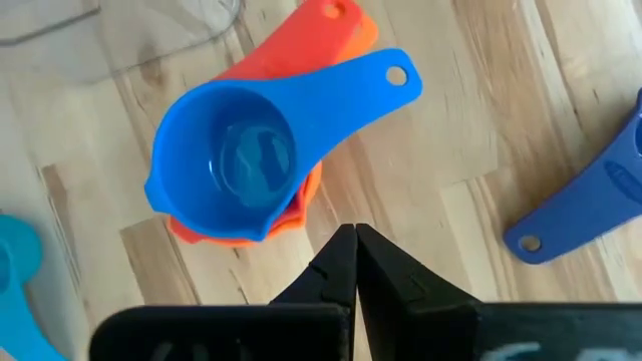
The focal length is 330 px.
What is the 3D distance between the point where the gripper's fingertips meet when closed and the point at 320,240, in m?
0.109

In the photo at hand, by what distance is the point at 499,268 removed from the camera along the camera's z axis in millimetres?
201

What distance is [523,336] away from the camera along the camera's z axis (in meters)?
0.035

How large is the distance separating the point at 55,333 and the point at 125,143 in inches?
6.24

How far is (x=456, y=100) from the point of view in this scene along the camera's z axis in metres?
0.199

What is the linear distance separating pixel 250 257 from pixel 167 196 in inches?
3.20

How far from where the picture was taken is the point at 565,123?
0.628 feet

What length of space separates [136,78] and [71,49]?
2.23 inches

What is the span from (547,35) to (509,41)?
21 mm

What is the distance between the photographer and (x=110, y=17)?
228 millimetres

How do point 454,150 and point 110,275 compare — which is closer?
point 454,150

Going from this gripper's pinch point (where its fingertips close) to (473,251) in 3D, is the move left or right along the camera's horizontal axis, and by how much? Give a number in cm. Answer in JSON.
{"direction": "right", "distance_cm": 8.2}

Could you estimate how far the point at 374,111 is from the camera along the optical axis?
0.152 meters

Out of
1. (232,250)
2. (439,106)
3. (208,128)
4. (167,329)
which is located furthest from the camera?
(232,250)

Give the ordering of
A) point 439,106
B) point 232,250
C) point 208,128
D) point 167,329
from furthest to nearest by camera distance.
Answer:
point 232,250 > point 439,106 > point 208,128 > point 167,329

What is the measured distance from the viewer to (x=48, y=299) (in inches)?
9.72

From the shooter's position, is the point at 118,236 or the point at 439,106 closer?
the point at 439,106

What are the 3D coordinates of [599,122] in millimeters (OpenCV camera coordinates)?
(160, -34, 189)

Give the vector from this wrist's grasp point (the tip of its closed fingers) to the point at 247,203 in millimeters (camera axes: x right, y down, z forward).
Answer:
(-56, -6, 78)

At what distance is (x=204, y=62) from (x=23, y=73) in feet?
0.472

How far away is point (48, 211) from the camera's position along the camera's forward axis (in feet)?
0.798

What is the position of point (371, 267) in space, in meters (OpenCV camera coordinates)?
(0.011, 0.021, 0.079)

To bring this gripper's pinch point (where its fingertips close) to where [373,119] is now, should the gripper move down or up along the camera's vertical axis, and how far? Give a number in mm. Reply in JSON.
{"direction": "up", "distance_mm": 47}

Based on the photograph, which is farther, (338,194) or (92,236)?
(92,236)

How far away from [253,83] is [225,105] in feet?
0.076

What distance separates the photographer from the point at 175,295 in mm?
232

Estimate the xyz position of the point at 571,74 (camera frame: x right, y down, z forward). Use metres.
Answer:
(0.144, -0.063, 0.190)
